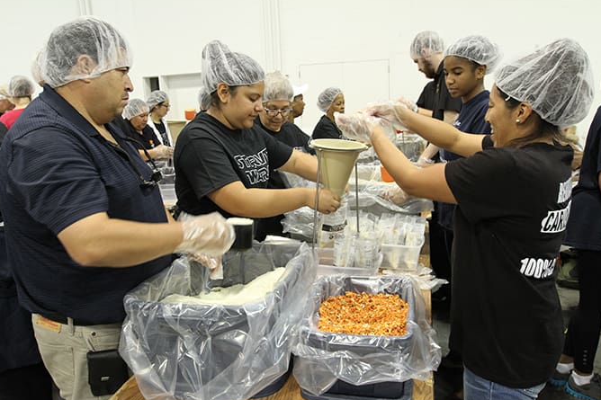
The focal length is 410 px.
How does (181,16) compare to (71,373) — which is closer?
(71,373)

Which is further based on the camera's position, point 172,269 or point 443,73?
point 443,73

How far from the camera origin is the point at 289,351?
0.95 meters

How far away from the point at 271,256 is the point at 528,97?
869mm

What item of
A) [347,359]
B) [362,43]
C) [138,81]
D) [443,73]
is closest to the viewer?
[347,359]

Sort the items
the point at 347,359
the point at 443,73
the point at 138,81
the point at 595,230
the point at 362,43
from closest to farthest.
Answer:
the point at 347,359 → the point at 595,230 → the point at 443,73 → the point at 362,43 → the point at 138,81

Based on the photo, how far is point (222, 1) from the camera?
5.99m

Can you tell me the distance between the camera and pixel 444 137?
1.66 metres

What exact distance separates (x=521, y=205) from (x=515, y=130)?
0.23 meters

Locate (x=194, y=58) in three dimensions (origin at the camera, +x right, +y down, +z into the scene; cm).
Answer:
(-163, -218, 629)

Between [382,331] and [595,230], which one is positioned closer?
[382,331]

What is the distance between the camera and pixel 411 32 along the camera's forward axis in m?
5.34

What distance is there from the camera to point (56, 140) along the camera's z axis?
89 cm

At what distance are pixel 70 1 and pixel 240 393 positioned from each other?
719 centimetres

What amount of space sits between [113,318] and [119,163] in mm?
398

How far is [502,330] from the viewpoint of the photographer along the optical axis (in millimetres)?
1104

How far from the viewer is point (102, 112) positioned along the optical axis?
1.08 meters

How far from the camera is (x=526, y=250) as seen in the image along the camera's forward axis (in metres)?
1.06

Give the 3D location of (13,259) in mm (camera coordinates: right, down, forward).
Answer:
(-742, 154, 1052)

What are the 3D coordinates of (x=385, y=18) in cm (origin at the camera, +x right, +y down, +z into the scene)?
(112, -240, 540)

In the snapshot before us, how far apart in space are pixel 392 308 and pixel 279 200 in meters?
0.54

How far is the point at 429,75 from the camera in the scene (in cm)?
358

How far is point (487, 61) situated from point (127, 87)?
72.5 inches
